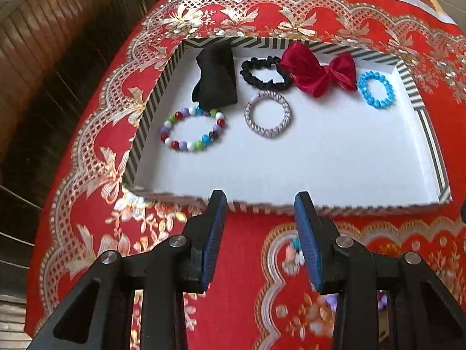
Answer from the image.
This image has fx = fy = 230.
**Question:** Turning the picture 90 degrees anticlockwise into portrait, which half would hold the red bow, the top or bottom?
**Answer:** Top.

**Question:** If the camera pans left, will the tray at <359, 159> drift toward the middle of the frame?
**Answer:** No.

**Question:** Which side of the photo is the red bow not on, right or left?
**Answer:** Left.

